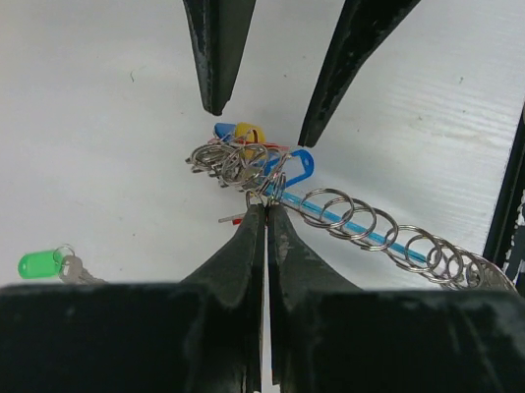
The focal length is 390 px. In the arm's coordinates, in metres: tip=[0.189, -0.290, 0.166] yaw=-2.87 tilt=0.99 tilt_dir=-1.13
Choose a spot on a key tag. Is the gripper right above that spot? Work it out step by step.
Key tag: pixel (37, 264)
Spot straight below the gripper: (317, 202)
Offset right in the picture: about -0.250 m
Offset up in the picture: about -0.055 m
Picture right, in the arm's axes = (cos(yaw), sin(yaw)) = (cos(-2.87), sin(-2.87)) = (-0.963, -0.268)
Picture up, in the arm's axes = (-sin(yaw), cos(yaw)) = (0.268, -0.963)
Move = offset right * picture right + offset up * picture up = -0.250 * (-0.963, -0.268) + (-0.055) * (0.268, -0.963) = (0.226, 0.120) m
Goal = tip + move = (0.189, -0.290) + (0.226, 0.120) = (0.415, -0.170) m
Length of the move = sqrt(0.226^2 + 0.120^2) = 0.256 m
Lined up (within 0.02 m)? 0.256 >= 0.02, so no
